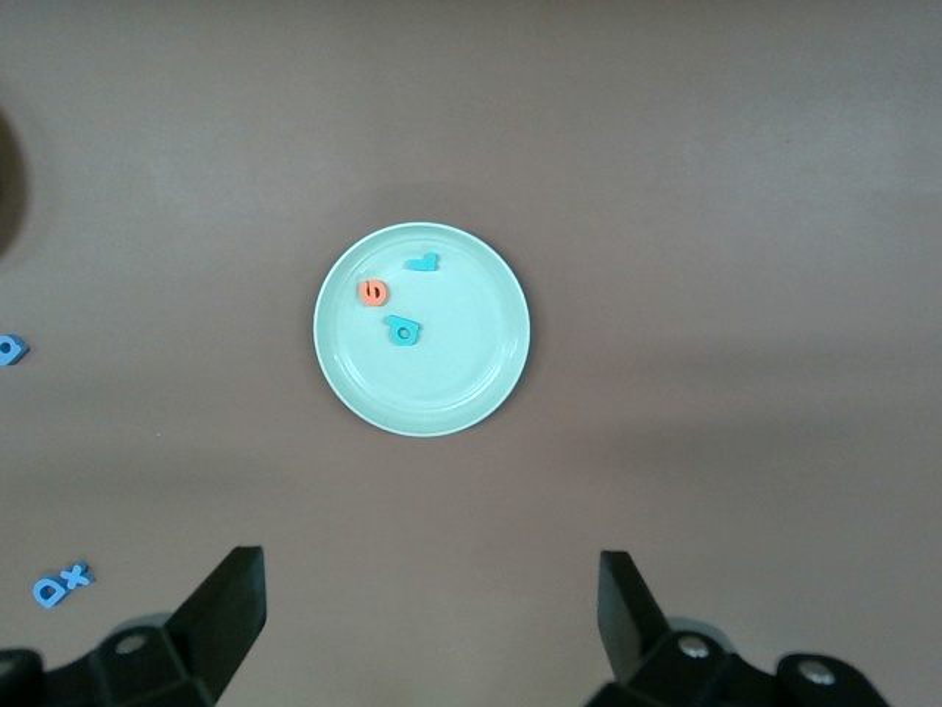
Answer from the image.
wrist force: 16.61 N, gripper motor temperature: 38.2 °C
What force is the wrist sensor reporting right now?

The wrist sensor is reporting 16.61 N.

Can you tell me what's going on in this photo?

A robot's gripper looks down on a plain grey-brown surface where a pale mint plate holds three small letter-like pieces, with a few blue ones lying off to the left.

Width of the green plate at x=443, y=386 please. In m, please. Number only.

0.200

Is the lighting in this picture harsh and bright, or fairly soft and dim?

The lighting is fairly soft and a little dim, with only gentle shadows on the surface.

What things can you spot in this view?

I can see a plate, several small letter-shaped pieces, two black gripper fingers and a dark shape cut off at the left edge.

